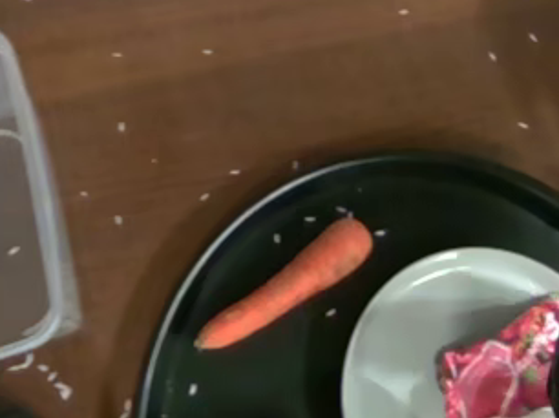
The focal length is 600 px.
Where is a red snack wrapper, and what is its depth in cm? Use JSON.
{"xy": [492, 371], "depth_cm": 35.4}
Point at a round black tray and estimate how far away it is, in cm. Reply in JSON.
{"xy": [236, 404], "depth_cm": 36.9}
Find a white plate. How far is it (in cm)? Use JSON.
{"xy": [459, 294], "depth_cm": 39.6}
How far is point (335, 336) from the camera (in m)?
0.386
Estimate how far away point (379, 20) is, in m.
0.476
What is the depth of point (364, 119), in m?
0.445
